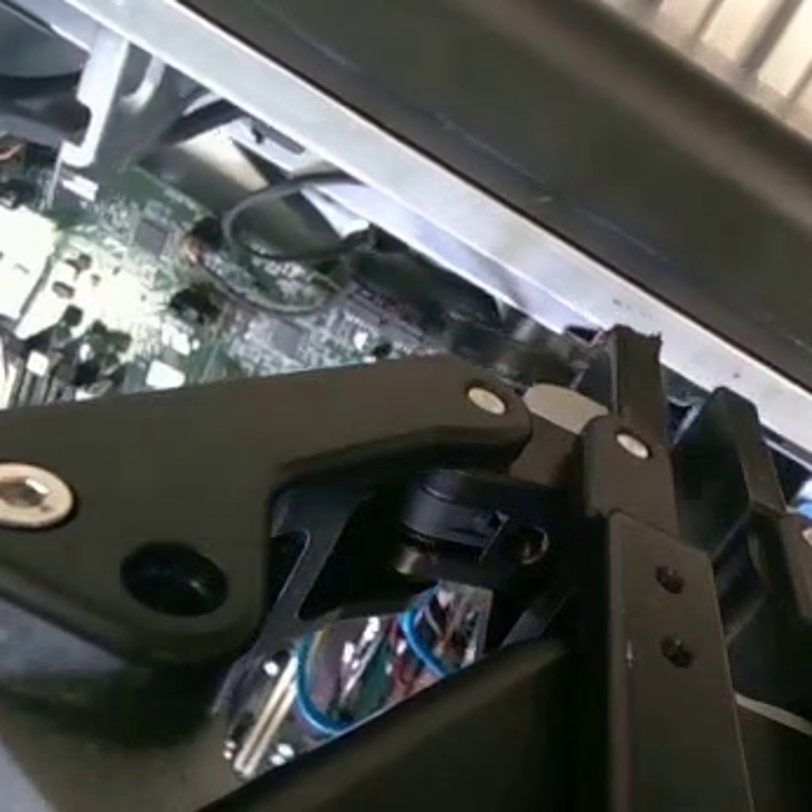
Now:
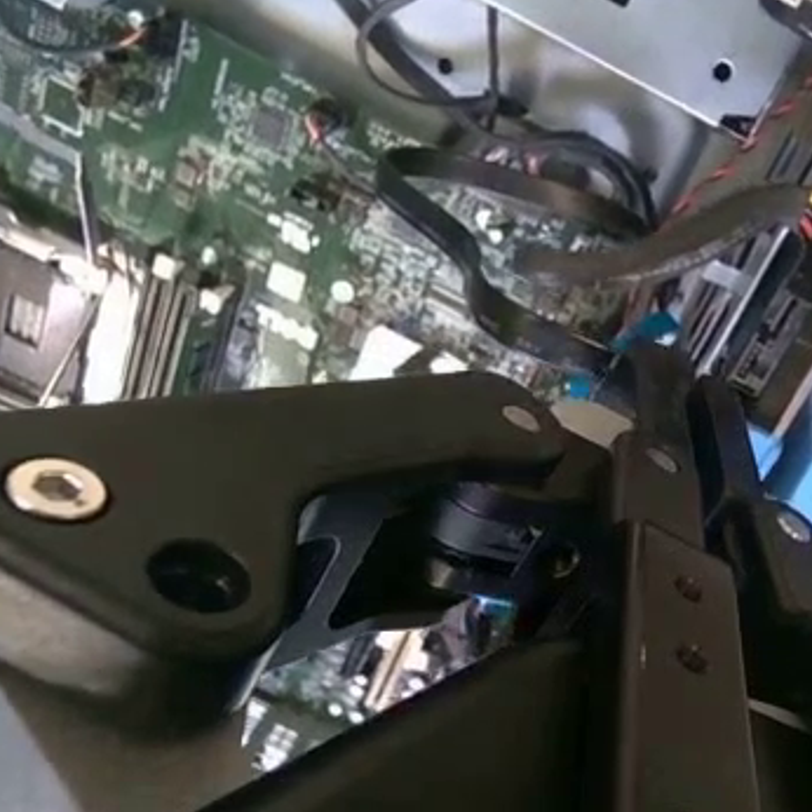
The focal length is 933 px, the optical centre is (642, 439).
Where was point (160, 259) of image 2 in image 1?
[35, 355]
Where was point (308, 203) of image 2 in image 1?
[188, 313]
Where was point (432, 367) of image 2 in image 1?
hidden
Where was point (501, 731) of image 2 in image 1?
on the gripper
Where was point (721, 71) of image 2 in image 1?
hidden
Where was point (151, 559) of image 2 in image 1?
on the gripper
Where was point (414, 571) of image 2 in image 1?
on the gripper
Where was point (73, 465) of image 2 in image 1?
on the gripper
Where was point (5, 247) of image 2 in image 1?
out of view
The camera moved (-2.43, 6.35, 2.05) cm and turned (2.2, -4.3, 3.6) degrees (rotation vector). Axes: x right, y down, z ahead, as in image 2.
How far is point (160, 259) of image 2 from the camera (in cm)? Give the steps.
In image 1: (35, 355)
Lens distortion: small
Without the rotation = (35, 355) rotated by (-2.2, 4.3, -3.6) degrees = (128, 428)
Shift in y = 428 − 259 = 169 px
Pixels from centre = 428 − 439 = -11 px
Depth = (focal length × move down − pixels from centre × move ahead) / shift = (933 × 6.35 − (-11) × 2.05) / 169 = (5924.55 − (-22.55)) / 169 = 5947.1 / 169 = 35.2 cm
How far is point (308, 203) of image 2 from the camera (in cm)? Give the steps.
In image 1: (188, 313)
Lens distortion: small
Without the rotation = (188, 313) rotated by (-2.2, 4.3, -3.6) degrees = (268, 378)
Shift in y = 378 − 203 = 175 px
Pixels from centre = 378 − 439 = -61 px
Depth = (focal length × move down − pixels from centre × move ahead) / shift = (933 × 6.35 − (-61) × 2.05) / 175 = (5924.55 − (-125.05)) / 175 = 6049.6 / 175 = 34.6 cm
